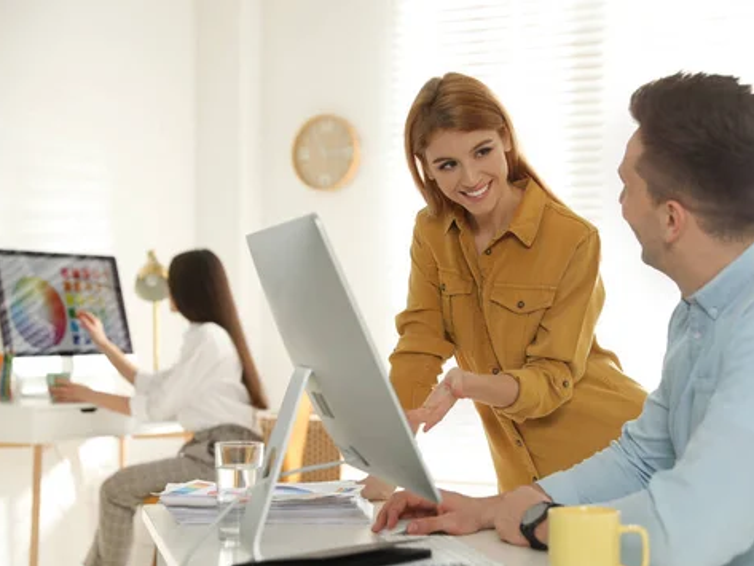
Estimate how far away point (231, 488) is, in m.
1.71
